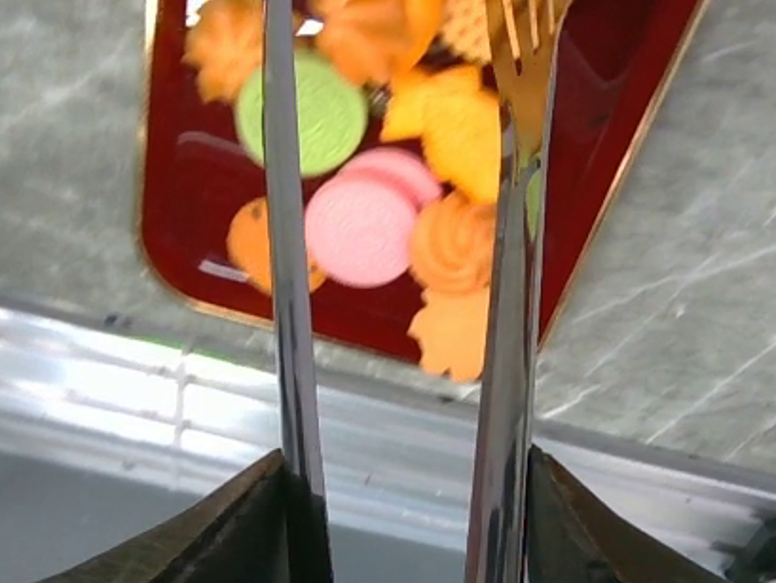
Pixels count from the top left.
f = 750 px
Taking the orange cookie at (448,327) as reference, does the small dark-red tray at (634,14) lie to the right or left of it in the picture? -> Right
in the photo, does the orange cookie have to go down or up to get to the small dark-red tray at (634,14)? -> Up
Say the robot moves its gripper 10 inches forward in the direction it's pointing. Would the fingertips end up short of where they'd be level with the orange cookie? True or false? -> False
